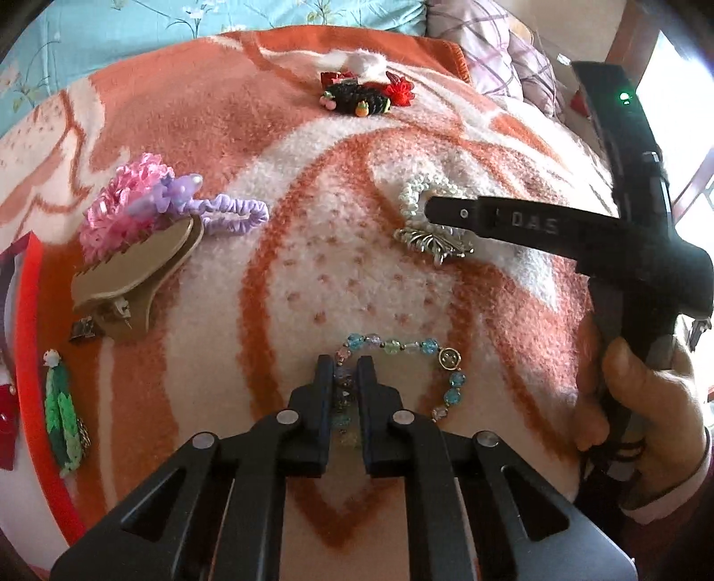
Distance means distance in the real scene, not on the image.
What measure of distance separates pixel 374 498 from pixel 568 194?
37.3 cm

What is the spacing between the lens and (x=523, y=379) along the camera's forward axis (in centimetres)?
12.5

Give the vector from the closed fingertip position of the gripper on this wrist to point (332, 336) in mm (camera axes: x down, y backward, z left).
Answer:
(-14, 0, 5)

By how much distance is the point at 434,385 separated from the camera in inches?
4.78

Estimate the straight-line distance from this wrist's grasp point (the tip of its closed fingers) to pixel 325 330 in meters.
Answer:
0.02

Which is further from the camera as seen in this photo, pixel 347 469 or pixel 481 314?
pixel 481 314

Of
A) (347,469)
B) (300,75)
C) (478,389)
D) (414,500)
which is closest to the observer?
(414,500)

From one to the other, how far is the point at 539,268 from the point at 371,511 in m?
0.19

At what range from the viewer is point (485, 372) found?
12.5 cm

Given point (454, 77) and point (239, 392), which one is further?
point (454, 77)

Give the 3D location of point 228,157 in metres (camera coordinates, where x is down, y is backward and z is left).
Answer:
(-0.113, -0.196, 0.096)

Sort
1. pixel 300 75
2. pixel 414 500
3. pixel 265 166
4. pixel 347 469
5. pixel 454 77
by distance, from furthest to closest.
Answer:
pixel 454 77
pixel 300 75
pixel 265 166
pixel 347 469
pixel 414 500

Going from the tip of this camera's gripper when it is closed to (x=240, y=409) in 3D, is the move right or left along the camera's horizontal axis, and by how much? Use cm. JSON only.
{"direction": "left", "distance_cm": 4.6}

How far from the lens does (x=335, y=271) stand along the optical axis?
0.15 meters

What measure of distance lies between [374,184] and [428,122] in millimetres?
142

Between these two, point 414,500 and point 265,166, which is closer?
point 414,500

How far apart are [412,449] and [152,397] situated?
12.4 centimetres

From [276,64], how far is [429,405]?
424 millimetres

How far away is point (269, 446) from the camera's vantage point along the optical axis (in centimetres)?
6.5

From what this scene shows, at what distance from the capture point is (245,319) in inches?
5.19

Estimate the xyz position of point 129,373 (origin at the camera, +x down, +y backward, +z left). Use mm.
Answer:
(45, -115, 119)

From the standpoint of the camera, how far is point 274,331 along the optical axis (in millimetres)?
130

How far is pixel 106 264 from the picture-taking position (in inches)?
4.56

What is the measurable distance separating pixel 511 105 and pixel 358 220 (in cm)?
72.5

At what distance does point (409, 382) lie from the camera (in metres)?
0.12

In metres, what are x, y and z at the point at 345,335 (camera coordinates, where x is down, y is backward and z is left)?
(0.020, -0.132, -0.001)

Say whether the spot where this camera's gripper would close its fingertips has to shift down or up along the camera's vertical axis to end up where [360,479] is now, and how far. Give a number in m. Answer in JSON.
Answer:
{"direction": "down", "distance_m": 0.045}
